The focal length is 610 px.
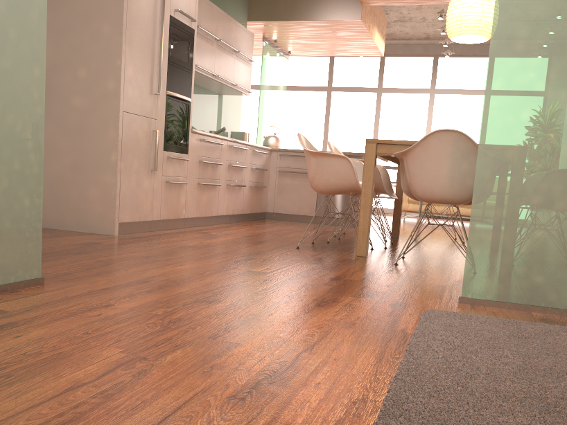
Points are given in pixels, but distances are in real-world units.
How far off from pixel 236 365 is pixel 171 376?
19 centimetres

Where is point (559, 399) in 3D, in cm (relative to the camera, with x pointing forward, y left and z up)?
(139, -63, -43)

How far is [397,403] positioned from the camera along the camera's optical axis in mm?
1280

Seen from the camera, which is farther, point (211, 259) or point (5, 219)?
point (211, 259)

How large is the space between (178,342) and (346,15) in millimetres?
7183

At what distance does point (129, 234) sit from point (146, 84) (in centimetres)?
117

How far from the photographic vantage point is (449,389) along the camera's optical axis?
1.41 m

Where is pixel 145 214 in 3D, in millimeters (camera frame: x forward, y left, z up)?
(4857, 1101, -20)

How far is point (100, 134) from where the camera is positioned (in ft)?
14.7

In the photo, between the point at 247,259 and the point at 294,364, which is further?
the point at 247,259

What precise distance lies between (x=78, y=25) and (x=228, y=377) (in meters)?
3.77

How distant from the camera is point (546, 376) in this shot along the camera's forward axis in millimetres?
1577

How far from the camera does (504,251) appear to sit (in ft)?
8.68

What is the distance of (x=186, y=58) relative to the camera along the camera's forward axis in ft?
17.6

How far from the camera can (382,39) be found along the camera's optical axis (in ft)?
32.4

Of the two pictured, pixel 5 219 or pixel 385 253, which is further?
pixel 385 253

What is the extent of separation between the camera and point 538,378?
5.09ft

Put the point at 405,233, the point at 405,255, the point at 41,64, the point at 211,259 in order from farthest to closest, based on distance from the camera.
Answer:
1. the point at 405,233
2. the point at 405,255
3. the point at 211,259
4. the point at 41,64

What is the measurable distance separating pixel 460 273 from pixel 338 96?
9.36 metres

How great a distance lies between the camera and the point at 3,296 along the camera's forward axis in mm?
2123

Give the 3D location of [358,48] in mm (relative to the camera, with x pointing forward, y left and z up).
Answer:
(9714, -1146, 2524)

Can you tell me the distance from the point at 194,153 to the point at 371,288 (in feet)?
10.3

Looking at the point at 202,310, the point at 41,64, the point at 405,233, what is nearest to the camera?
the point at 202,310
